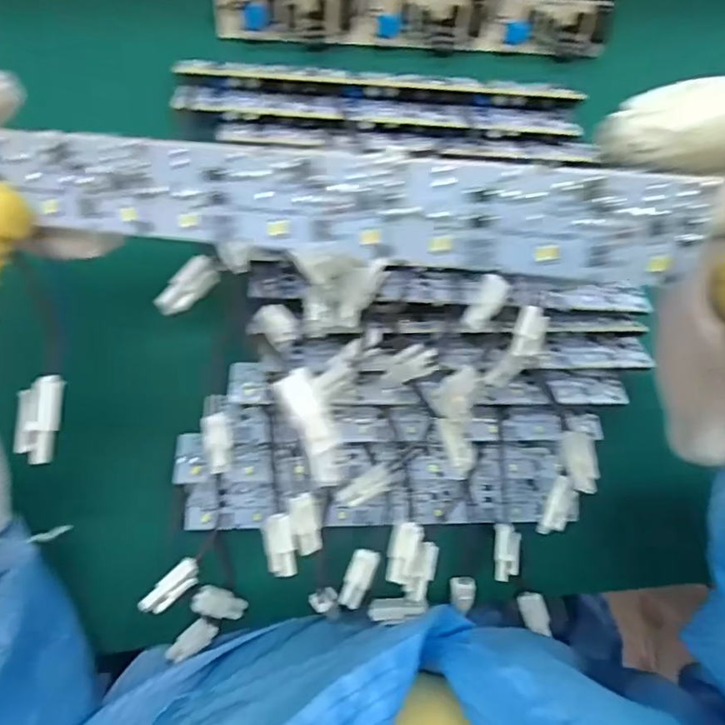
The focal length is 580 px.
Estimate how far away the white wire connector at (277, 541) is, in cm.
24.8
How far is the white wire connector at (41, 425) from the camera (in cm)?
18.1
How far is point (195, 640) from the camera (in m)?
0.28
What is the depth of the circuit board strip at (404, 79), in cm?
28.3
